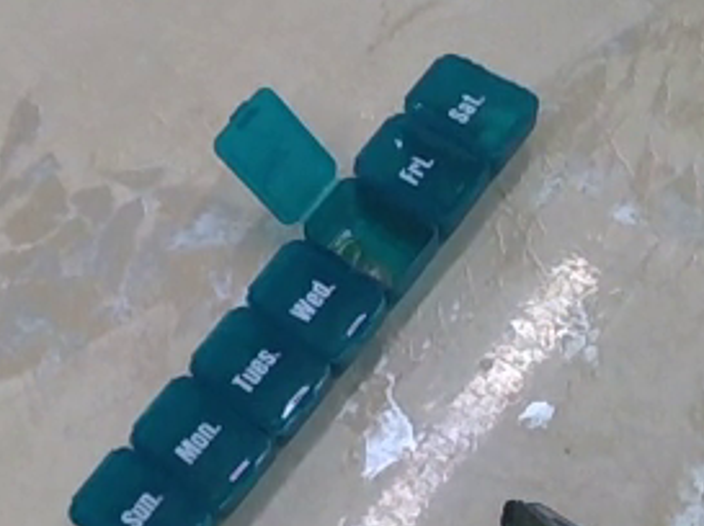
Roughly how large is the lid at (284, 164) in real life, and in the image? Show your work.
Physical span ~ 4.0 cm
Edges: (234, 112), (318, 200)
Span in pixels = sqrt((318 - 234)**2 + (200 - 112)**2) = 122 px
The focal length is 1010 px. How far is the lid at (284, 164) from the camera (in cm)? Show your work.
Distance = focal length * physical span / span in pixels = 1010 * 4.0 / 122 = 33.1 cm
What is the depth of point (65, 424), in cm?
34.0
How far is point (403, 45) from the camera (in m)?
0.375
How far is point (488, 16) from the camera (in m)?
0.374
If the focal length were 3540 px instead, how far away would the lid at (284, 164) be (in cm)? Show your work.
Distance = focal length * physical span / span in pixels = 3540 * 4.0 / 122 = 116.1 cm
